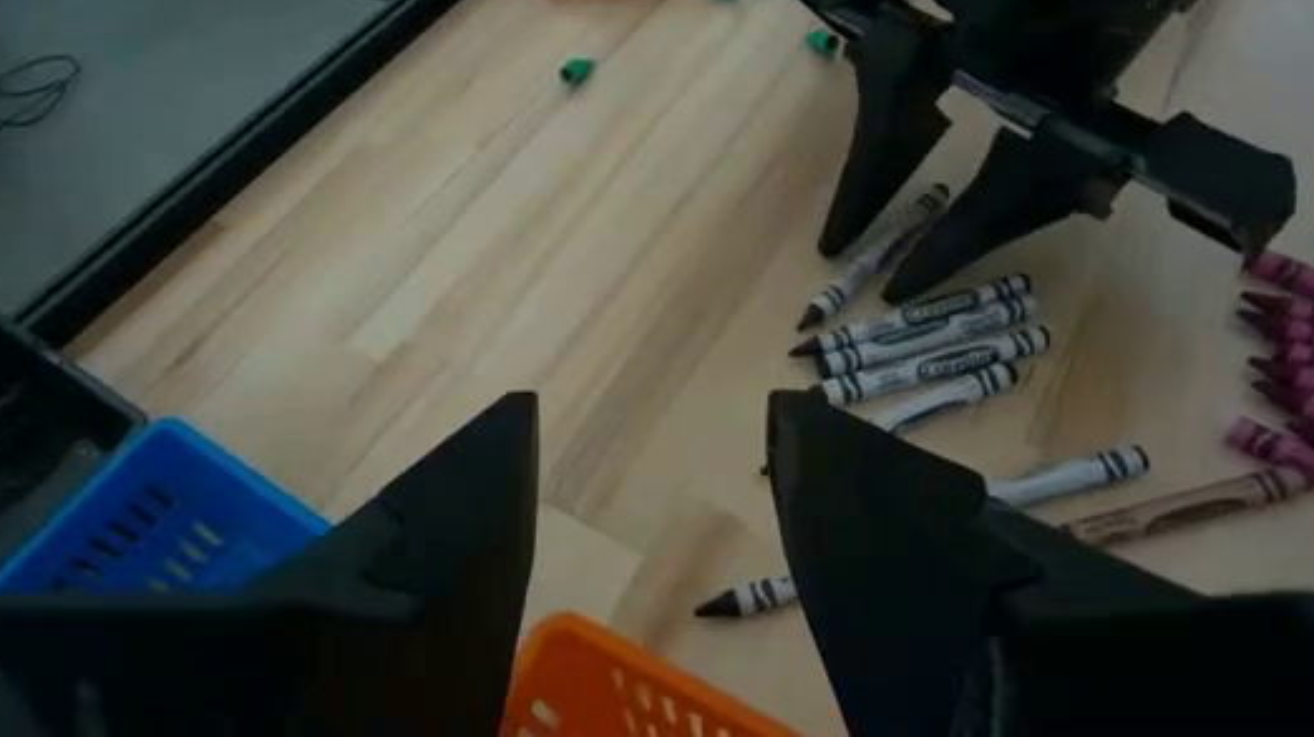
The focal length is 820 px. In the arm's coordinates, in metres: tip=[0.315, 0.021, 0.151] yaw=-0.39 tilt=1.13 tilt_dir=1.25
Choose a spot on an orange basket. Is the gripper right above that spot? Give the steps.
Orange basket: pixel (612, 675)
Spot straight below the gripper: (706, 690)
Error right in the image ≈ -0.023 m
Error up in the image ≈ 0.008 m
Image right, in the arm's axes = (cos(yaw), sin(yaw)) = (cos(-0.39), sin(-0.39)) = (0.925, -0.380)
Image up, in the arm's axes = (-sin(yaw), cos(yaw)) = (0.380, 0.925)
Move = error right × image right + error up × image up = -0.023 × (0.925, -0.380) + 0.008 × (0.380, 0.925) = (-0.018, 0.016) m
Target = tip + move = (0.315, 0.021) + (-0.018, 0.016) = (0.297, 0.037) m
Distance to move = √((-0.018)² + 0.016²) = 0.024 m
Lined up (within 0.02 m)? 0.024 ≥ 0.02, so no
